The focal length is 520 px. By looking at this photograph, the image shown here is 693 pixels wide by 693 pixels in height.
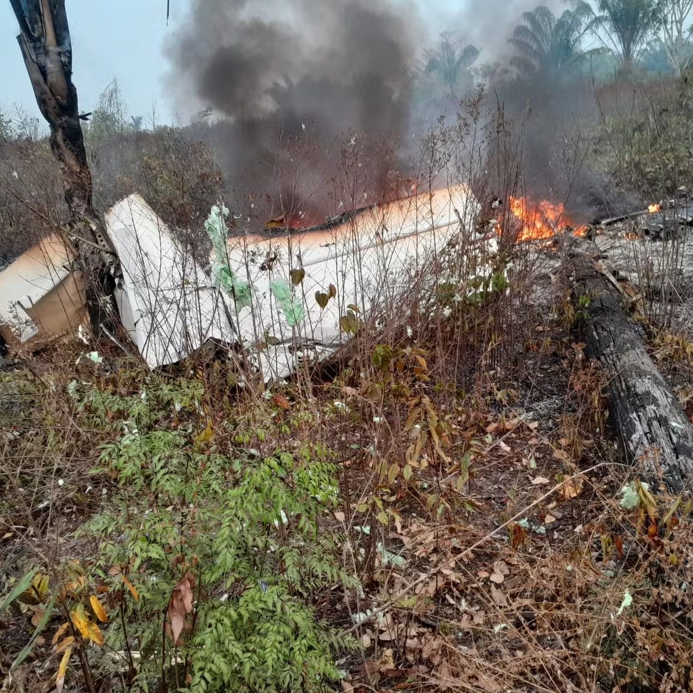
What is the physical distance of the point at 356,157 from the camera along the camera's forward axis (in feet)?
13.4

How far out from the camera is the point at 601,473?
329cm

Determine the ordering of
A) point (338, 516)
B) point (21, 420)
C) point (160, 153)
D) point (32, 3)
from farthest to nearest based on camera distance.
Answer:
1. point (160, 153)
2. point (32, 3)
3. point (21, 420)
4. point (338, 516)

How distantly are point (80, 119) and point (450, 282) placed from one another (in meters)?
4.38

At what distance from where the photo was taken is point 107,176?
877 cm

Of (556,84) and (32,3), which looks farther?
(556,84)

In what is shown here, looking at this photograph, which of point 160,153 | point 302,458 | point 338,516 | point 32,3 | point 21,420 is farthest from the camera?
point 160,153

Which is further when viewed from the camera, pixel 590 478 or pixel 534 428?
pixel 534 428

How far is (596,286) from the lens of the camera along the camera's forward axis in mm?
4883

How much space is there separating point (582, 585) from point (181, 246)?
406cm

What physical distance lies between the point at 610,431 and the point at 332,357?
217 centimetres

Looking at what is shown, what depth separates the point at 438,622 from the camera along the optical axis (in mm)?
2330

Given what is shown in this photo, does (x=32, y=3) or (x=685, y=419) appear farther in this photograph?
(x=32, y=3)

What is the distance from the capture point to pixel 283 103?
31.8ft

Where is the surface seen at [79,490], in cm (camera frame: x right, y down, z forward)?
(-175, 94, 341)

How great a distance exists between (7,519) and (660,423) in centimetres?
401

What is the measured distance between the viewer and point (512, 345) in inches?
172

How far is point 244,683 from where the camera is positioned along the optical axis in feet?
5.41

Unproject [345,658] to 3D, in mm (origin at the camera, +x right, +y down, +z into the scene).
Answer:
(-6, 1319, 2195)

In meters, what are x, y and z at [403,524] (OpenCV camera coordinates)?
(0.33, 1.03, 3.00)

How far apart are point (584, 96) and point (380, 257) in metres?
7.23

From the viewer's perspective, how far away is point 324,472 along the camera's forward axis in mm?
2043

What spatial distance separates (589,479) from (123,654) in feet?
8.75
